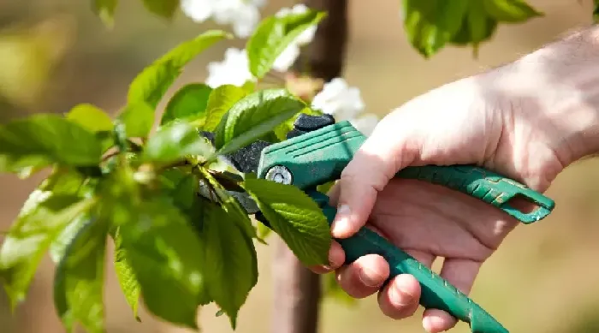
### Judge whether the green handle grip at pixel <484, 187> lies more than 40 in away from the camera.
no

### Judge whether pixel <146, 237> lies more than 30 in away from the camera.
no

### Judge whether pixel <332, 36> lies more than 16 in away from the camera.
yes

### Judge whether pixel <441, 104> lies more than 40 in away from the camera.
no

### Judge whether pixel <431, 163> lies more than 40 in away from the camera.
no

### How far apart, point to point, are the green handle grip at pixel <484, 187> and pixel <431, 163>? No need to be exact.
5 cm

